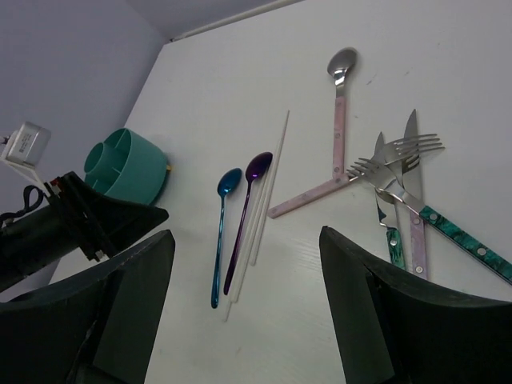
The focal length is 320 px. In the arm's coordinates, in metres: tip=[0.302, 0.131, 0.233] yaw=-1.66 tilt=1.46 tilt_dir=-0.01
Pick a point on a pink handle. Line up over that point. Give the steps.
Pink handle: at (342, 62)
Going straight down, the gripper lands at: (384, 311)
Offset right in the picture ≈ 0.022 m (measured in the arm's xy plane; from this camera angle, the point appears left of the landing spot)
Offset up in the picture ≈ 0.315 m
Picture right, in the arm's axes = (cos(yaw), sin(yaw)) = (cos(-1.66), sin(-1.66)) = (-0.089, -0.996)
Picture up, in the arm's axes = (-sin(yaw), cos(yaw)) = (0.996, -0.089)
Move = offset right * picture right + offset up * picture up = 0.022 * (-0.089, -0.996) + 0.315 * (0.996, -0.089) = (0.312, -0.050) m
New position = tip + move = (0.302, 0.131) + (0.312, -0.050) = (0.614, 0.081) m
Length of the move = sqrt(0.312^2 + (-0.050)^2) = 0.316 m
Lined up before the move (within 0.02 m)? 0.316 >= 0.02, so no
